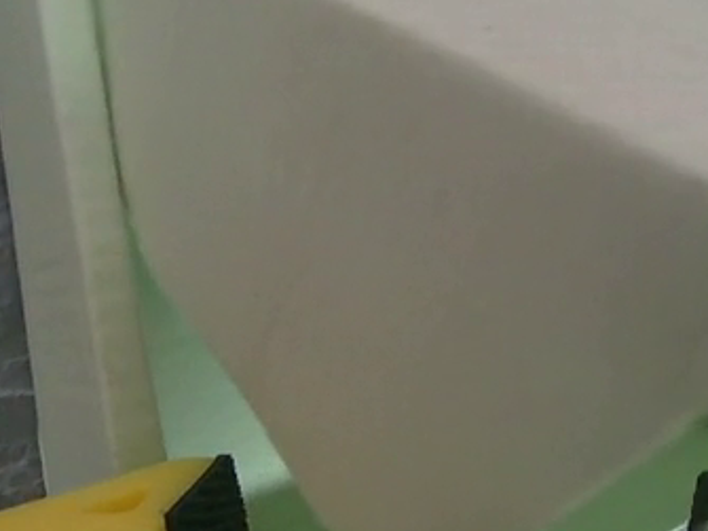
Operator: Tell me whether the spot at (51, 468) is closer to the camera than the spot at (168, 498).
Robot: No.
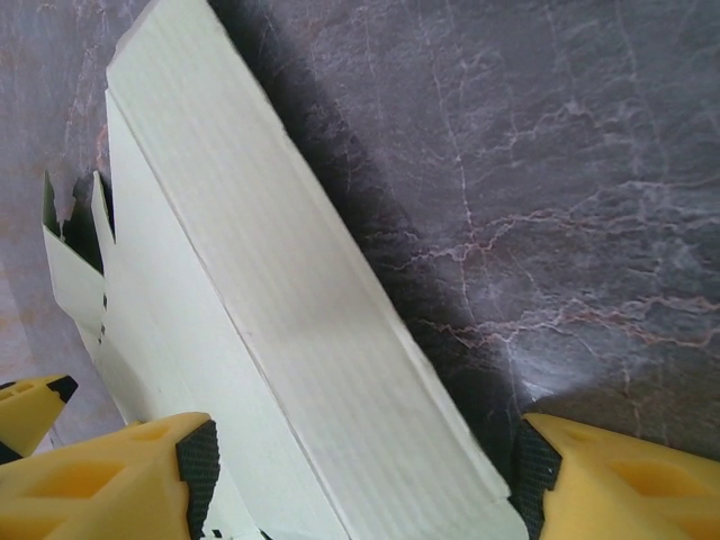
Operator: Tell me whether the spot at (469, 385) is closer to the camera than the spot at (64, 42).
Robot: Yes.
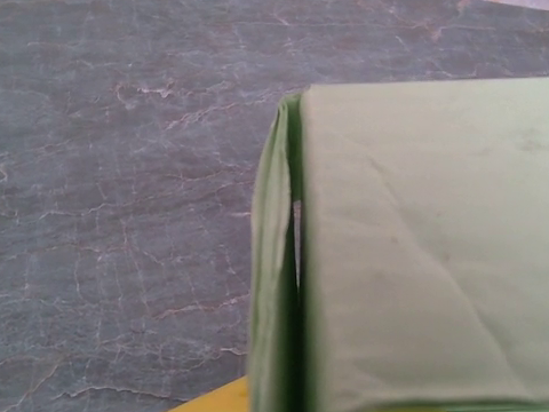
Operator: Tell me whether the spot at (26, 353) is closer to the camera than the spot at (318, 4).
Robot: Yes.
